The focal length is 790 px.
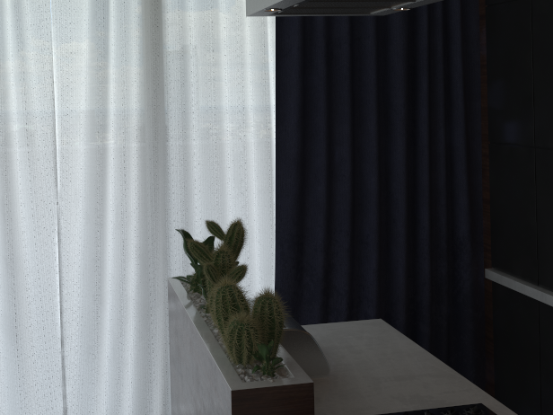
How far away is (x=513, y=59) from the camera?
3334mm

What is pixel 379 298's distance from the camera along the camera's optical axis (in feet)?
11.7

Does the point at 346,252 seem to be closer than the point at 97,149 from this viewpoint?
No

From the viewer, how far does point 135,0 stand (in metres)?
3.26

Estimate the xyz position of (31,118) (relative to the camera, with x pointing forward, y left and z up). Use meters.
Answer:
(3.18, 1.00, 0.36)

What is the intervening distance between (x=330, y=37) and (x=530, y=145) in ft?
3.05

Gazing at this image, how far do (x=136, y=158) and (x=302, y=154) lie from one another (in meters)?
0.71

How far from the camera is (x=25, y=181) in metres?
3.21

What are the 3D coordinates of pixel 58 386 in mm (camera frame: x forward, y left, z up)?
(3356, 903, -737)

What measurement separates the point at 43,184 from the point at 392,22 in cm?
165

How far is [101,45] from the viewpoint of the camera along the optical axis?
3146 mm

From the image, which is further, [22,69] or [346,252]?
[346,252]

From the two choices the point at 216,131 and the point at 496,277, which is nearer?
the point at 216,131

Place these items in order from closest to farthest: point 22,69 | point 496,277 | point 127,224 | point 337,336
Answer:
point 337,336 → point 22,69 → point 127,224 → point 496,277

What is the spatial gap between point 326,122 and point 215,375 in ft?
5.80

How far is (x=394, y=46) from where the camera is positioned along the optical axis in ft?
11.3

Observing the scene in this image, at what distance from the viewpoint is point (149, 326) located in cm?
339

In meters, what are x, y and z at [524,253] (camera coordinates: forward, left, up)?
(3.40, -1.02, -0.18)

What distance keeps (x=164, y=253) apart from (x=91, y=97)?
0.73 meters

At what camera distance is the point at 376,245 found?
3531 millimetres

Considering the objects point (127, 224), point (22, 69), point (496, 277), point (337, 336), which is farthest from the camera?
point (496, 277)

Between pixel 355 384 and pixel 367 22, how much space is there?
1.72 metres

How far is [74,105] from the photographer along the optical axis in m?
3.22
